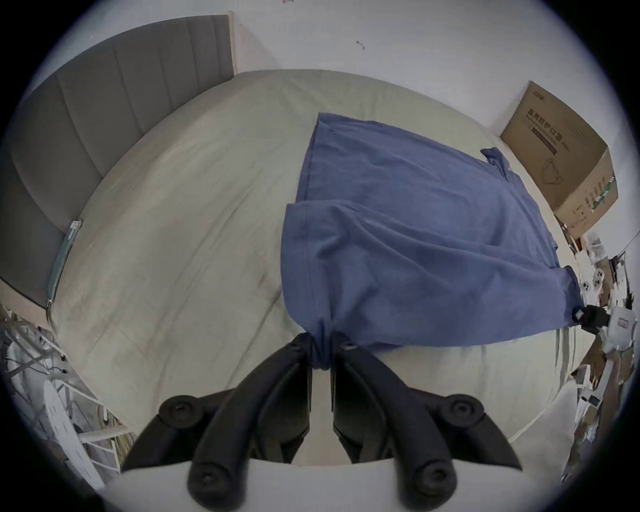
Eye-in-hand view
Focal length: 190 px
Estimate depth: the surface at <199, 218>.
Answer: Approx. 171 mm.
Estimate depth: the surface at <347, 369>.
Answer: Approx. 72 mm.
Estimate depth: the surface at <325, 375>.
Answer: Approx. 119 mm.
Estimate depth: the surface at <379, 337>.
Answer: Approx. 131 mm.
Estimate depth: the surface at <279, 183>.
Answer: Approx. 198 mm.
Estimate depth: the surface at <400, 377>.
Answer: Approx. 121 mm.
